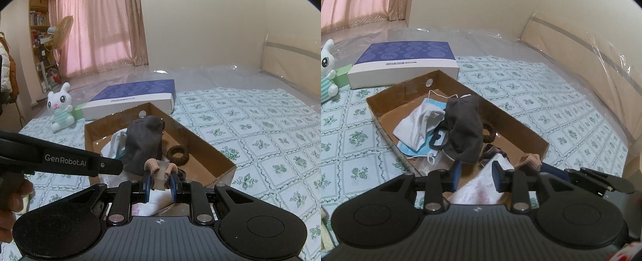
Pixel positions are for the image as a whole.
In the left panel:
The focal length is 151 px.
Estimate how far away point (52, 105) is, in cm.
48.7
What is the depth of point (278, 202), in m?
0.194
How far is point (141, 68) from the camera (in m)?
1.475
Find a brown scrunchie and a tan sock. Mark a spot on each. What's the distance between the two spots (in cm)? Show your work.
Brown scrunchie: at (178, 154), depth ≈ 33.9 cm
Tan sock: at (160, 168), depth ≈ 14.0 cm
Offset across the image ≈ 4.1 cm
Depth offset = 33.9 − 14.0 = 19.9 cm
Total distance = √(offset across the image² + depth offset²) = √(4.1² + 19.9²) = 20.3 cm
